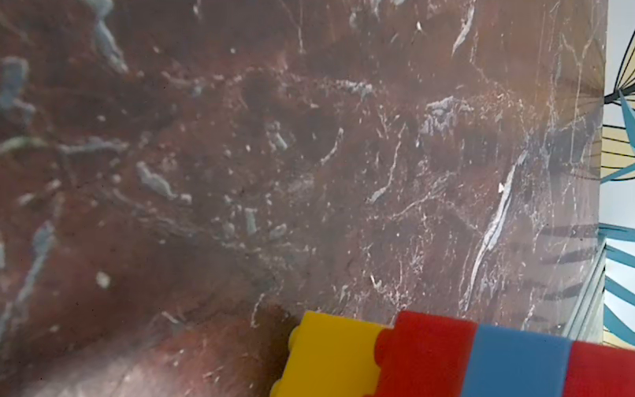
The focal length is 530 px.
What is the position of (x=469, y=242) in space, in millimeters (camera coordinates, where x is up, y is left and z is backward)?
(-23, -81, -279)

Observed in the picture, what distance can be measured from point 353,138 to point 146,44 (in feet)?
0.272

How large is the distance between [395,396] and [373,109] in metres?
0.108

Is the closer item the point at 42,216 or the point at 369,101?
the point at 42,216

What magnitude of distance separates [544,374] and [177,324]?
82 millimetres

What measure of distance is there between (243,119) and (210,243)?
0.031 metres

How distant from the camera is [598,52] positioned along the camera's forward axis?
542 mm

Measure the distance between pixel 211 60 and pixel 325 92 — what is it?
1.83 inches

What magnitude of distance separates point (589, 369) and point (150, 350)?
92 mm

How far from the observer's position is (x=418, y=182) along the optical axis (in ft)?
0.744

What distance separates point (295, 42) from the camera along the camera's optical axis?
0.517 ft

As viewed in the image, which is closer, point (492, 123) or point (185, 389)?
point (185, 389)

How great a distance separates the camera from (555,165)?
1.402 feet

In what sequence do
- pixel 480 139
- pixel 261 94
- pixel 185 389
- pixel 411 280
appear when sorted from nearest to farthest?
pixel 185 389 → pixel 261 94 → pixel 411 280 → pixel 480 139

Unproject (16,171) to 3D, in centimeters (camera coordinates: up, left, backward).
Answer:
(0.4, 5.3, -9.6)

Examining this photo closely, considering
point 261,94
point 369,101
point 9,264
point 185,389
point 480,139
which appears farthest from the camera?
point 480,139

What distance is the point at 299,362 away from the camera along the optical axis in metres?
0.141

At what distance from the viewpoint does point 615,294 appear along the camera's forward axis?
2.268 ft

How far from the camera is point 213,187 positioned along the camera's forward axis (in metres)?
0.133

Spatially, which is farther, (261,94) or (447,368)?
(261,94)

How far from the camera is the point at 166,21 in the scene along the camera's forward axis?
122mm

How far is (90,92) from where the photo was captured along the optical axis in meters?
0.107

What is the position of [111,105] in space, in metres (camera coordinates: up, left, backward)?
(0.017, 0.041, -0.111)
